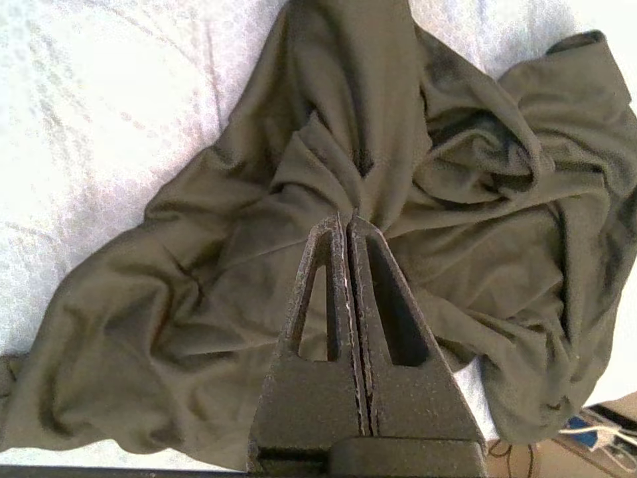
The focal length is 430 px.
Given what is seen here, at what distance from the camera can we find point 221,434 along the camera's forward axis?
236 mm

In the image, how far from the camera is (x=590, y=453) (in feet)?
3.771

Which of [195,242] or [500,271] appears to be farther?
[500,271]

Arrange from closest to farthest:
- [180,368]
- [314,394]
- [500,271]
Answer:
[314,394]
[180,368]
[500,271]

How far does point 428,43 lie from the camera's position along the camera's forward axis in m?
0.243

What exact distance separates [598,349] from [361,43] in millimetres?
372

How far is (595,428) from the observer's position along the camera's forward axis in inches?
45.09

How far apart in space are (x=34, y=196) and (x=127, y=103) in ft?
0.217

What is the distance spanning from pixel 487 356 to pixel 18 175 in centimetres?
33.1

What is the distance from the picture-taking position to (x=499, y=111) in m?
0.230

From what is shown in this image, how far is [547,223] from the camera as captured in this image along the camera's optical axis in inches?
14.03

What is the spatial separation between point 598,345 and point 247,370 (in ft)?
1.151

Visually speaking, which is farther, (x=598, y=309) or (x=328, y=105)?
(x=598, y=309)

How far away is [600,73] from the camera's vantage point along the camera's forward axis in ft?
1.141

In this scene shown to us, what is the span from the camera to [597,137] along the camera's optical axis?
1.176ft

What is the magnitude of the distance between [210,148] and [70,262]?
0.097m

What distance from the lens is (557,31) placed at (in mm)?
361

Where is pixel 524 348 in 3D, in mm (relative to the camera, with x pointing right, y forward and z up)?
(163, 344, -86)

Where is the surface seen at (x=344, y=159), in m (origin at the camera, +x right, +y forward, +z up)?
(0.013, 0.212, 0.039)

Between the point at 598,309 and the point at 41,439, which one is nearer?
the point at 41,439

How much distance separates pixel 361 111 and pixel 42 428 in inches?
8.62

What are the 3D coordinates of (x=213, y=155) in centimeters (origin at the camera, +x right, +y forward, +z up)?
(-5.9, 24.3, 4.7)

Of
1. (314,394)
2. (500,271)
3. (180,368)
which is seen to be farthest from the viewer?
(500,271)
